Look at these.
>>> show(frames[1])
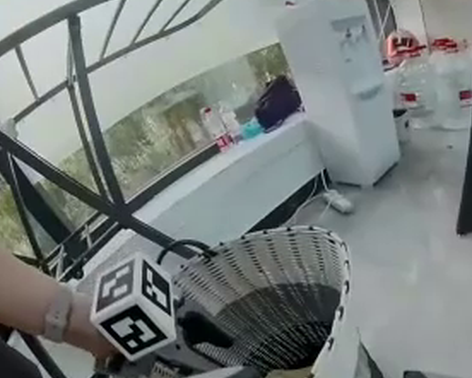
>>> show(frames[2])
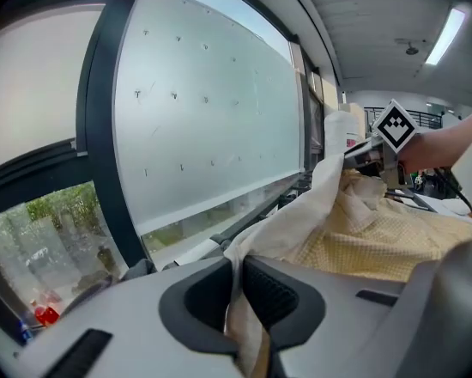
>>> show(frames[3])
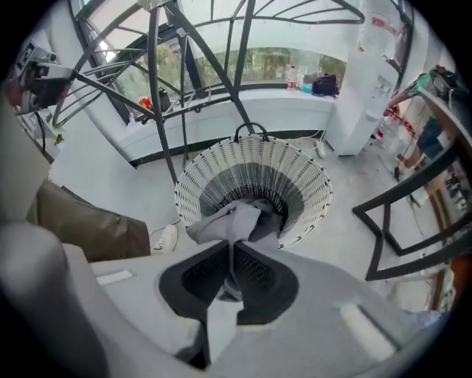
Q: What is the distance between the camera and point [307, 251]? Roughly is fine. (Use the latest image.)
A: 49 centimetres
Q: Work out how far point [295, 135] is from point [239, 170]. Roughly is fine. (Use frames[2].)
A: 88 centimetres
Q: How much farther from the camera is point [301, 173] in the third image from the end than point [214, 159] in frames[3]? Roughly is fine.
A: 82 centimetres
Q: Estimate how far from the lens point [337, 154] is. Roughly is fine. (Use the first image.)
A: 117 centimetres
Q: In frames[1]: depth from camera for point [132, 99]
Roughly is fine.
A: 123 centimetres
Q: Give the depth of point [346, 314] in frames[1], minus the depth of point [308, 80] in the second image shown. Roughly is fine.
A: -91 centimetres
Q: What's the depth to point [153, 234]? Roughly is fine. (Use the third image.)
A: 68 centimetres
